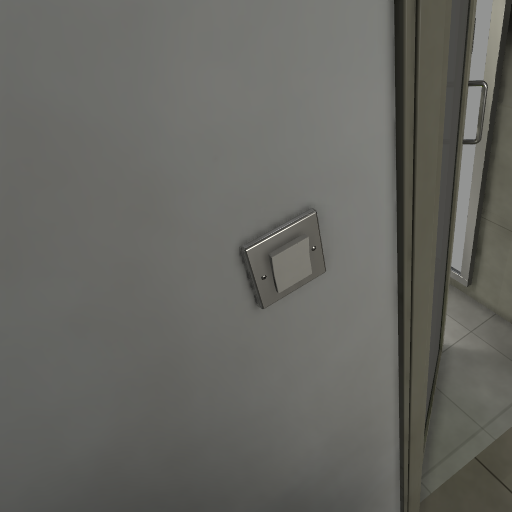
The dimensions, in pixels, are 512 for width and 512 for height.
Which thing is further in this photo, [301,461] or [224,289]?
[301,461]

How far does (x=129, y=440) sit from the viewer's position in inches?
18.48

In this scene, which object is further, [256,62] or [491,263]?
[491,263]

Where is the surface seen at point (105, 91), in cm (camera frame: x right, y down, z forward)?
(-10.0, -10.9, 28.9)

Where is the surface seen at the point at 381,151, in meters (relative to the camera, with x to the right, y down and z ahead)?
(0.129, -0.107, 0.446)

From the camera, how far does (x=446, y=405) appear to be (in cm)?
161.1

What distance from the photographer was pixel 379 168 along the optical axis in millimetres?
457

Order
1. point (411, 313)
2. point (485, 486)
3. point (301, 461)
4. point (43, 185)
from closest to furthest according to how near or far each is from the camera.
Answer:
point (43, 185) < point (411, 313) < point (301, 461) < point (485, 486)

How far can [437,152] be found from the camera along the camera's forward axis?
47.3cm

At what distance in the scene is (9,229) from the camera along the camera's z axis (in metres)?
0.302

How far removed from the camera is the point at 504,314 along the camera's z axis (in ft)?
5.957

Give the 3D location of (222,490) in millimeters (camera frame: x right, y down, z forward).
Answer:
(-48, 333, 619)

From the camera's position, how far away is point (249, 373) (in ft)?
1.698

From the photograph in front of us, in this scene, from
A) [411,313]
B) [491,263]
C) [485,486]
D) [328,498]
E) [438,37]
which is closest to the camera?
[438,37]

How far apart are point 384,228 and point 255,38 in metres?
0.274

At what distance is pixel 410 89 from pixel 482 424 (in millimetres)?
1500

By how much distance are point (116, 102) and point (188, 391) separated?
31.3cm

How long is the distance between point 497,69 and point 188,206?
4.335ft

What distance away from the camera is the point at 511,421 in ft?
4.984

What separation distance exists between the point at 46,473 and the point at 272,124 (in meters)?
0.400

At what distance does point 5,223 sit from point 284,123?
22.8 cm

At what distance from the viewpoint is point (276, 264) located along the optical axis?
16.74 inches

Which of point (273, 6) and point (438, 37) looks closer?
point (273, 6)
